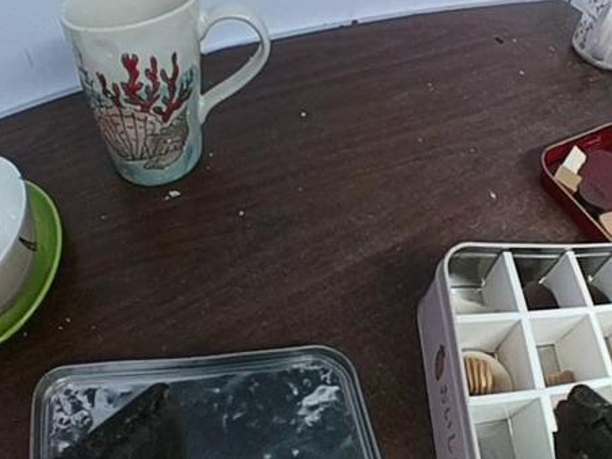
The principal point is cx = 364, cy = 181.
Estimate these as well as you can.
<question>Position of the metal lid w.r.t. the fingertips, camera axes x forward, y left, z up, in cm.</question>
<answer>(11.9, 8.0, -7.8)</answer>
<question>position of the tan round wrt camera, x forward, y left, z up, units cm?</question>
<answer>(22.2, -6.0, -10.1)</answer>
<question>Give the patterned mug's location relative to the fingertip point as (x, y, z) in cm; axes follow the camera with x forward, y left, z up.</question>
<answer>(14.9, 13.7, 11.7)</answer>
